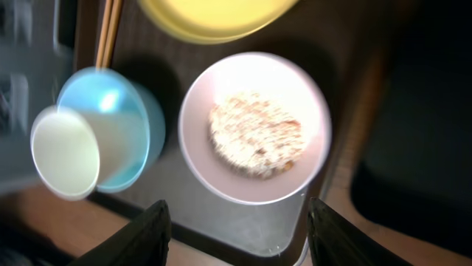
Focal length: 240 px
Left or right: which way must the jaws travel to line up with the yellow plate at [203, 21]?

Left

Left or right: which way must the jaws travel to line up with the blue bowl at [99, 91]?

Left

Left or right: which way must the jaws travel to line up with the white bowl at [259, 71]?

Right

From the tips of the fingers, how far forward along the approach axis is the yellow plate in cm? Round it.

18 cm

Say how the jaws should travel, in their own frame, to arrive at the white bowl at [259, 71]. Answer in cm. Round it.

Right 2 cm / up 3 cm / forward 14 cm

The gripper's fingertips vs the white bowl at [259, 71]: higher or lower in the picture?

Lower

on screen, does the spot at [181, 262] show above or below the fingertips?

Below

